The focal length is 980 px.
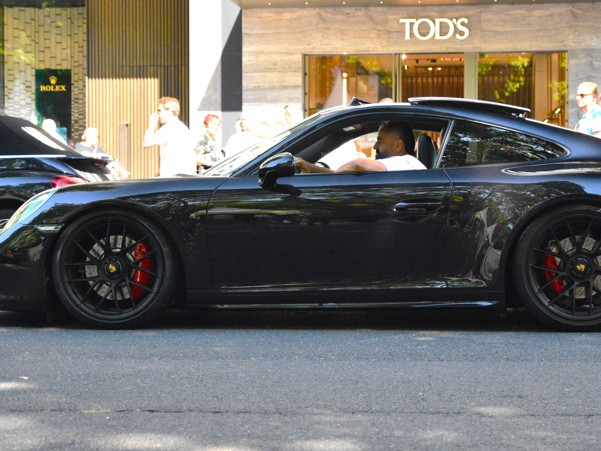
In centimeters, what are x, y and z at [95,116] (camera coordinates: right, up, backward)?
(-392, 208, -1882)

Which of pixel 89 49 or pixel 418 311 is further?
pixel 89 49

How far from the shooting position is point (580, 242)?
5.49m

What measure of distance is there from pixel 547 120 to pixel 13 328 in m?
12.8

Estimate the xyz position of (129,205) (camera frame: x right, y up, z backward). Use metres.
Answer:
(-0.98, 0.12, -5.61)

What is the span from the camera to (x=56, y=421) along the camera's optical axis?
364 centimetres

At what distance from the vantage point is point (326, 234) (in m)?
5.50

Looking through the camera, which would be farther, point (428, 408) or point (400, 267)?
point (400, 267)

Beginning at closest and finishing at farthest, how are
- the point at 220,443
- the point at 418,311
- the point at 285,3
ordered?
the point at 220,443
the point at 418,311
the point at 285,3

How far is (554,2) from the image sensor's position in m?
16.6

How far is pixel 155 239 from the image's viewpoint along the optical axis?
5615mm

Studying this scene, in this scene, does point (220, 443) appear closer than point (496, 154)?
Yes

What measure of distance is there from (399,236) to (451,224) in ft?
0.99

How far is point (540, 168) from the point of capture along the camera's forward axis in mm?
5562

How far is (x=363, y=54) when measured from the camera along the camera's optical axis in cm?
1726

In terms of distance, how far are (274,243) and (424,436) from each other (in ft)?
7.60

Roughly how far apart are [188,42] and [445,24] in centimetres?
494

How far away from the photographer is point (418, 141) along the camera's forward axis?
5.89 m

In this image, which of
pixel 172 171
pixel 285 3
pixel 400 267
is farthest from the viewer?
pixel 285 3

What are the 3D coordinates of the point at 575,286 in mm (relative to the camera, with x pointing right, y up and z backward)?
(1567, -350, -5514)

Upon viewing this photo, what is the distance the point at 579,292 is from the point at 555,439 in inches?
92.5

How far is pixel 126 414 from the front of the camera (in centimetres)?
372

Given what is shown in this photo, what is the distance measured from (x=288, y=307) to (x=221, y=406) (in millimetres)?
1778
